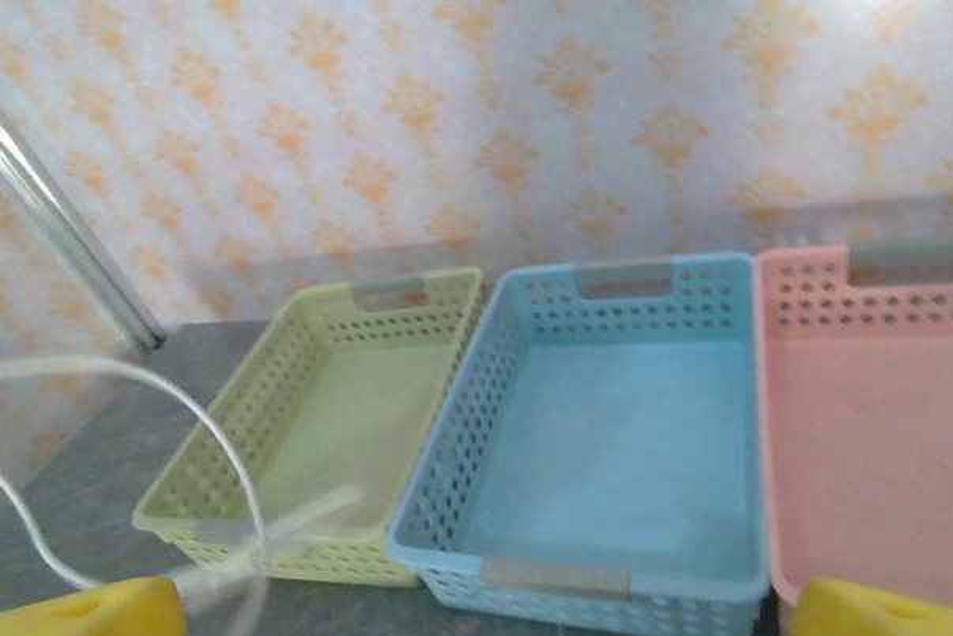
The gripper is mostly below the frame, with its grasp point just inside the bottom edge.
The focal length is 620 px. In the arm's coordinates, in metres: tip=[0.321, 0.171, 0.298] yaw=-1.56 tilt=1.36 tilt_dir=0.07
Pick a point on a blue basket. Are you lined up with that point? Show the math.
Blue basket: at (583, 491)
Where the gripper would land, going straight down: below the picture
Offset right in the picture ≈ -0.004 m
Offset up in the picture ≈ 0.247 m
Picture right, in the arm's axes = (cos(yaw), sin(yaw)) = (cos(-1.56), sin(-1.56)) = (0.011, -1.000)
Picture up, in the arm's axes = (-sin(yaw), cos(yaw)) = (1.000, 0.011)
Move = offset right * picture right + offset up * picture up = -0.004 * (0.011, -1.000) + 0.247 * (1.000, 0.011) = (0.247, 0.007) m
Goal = tip + move = (0.321, 0.171) + (0.247, 0.007) = (0.568, 0.178) m
Length of the move = sqrt(0.247^2 + 0.007^2) = 0.247 m
Lined up (within 0.02 m)? 0.247 >= 0.02, so no
